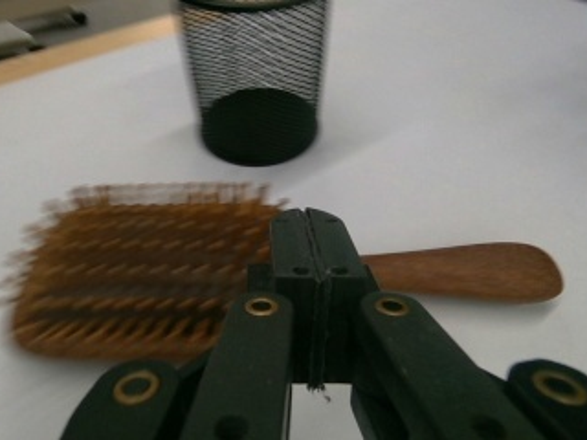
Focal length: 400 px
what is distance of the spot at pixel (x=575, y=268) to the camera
8.0 in.
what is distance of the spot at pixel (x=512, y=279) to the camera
7.0 in.
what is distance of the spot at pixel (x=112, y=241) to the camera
6.8 in.
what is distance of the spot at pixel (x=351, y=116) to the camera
11.3 in.
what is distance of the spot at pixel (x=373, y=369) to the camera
2.8 in.
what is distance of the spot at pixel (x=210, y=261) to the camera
6.7 in.
